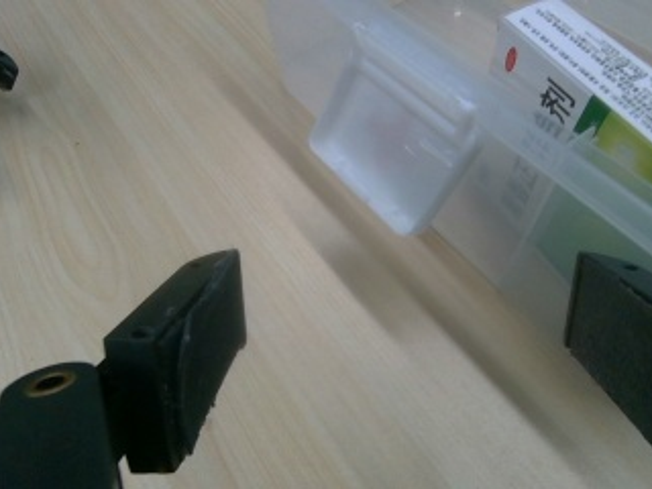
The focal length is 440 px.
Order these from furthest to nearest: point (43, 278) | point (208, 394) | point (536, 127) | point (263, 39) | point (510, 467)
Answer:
point (263, 39) > point (43, 278) > point (510, 467) > point (536, 127) > point (208, 394)

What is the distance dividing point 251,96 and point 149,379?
25.9cm

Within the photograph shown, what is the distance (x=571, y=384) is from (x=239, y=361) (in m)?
0.149

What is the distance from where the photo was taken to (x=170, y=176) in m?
0.269

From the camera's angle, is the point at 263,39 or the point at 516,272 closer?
the point at 516,272

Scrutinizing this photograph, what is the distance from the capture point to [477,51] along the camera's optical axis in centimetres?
29.9

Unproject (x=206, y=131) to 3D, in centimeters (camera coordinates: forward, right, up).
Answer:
(28.5, -7.4, 7.1)

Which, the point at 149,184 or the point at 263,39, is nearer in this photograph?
the point at 149,184

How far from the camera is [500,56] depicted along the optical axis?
0.574ft

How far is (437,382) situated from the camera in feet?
0.629

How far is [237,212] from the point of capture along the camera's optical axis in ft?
0.821

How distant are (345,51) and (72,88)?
0.216 m

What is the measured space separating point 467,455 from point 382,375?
0.047 meters

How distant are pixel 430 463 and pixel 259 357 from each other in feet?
0.286

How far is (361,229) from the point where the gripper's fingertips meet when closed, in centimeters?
12.6

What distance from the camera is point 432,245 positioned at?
0.743 ft

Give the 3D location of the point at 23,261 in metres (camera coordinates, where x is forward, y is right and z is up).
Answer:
(0.249, -0.160, -0.009)

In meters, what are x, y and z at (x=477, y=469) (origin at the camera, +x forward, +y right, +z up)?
(0.173, 0.061, -0.091)

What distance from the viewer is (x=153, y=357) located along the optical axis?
67 millimetres

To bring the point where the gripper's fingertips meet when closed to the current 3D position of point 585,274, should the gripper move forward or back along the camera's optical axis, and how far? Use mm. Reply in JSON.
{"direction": "back", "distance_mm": 22}

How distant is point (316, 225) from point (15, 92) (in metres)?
0.241

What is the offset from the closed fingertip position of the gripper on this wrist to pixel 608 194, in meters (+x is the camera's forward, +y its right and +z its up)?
(0.008, 0.062, 0.021)

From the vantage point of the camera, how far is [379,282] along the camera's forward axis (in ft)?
0.719

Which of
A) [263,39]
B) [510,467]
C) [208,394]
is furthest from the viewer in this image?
[263,39]

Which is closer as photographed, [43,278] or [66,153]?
[43,278]

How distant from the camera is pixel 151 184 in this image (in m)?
0.267

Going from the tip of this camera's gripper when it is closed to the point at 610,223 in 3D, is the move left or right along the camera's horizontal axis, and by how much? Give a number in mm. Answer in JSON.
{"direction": "right", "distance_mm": 69}
